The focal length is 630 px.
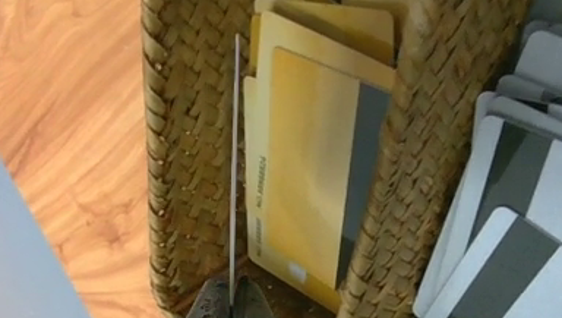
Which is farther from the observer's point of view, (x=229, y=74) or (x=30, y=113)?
(x=30, y=113)

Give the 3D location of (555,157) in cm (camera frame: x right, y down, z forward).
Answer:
(6.6, 0.0, 15.8)

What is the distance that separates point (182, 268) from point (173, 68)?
8.6 cm

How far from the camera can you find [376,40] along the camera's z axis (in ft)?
0.61

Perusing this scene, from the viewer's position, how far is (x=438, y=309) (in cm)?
20.1

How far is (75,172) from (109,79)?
0.10 metres

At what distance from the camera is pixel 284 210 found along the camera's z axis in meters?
0.24

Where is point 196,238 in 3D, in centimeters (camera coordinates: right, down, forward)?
(-3.4, 3.2, 24.8)

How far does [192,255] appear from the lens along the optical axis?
0.813 ft

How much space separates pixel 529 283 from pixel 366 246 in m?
0.05

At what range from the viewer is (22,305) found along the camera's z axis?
49.2cm

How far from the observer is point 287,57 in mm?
206

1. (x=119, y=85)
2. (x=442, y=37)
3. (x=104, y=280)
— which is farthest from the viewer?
(x=104, y=280)

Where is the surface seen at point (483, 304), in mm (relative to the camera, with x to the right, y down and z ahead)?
(60, 43, 188)

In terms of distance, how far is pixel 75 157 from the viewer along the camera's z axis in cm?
38.3

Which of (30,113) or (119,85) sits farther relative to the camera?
(30,113)

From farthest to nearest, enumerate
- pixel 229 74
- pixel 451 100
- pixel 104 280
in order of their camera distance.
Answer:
pixel 104 280 > pixel 229 74 > pixel 451 100

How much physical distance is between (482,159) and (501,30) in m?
0.03

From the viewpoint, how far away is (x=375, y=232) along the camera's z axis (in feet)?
0.51

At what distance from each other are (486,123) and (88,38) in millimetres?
219

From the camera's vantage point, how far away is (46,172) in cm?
42.1

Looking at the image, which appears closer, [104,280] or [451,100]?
[451,100]

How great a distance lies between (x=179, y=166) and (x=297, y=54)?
0.06 metres
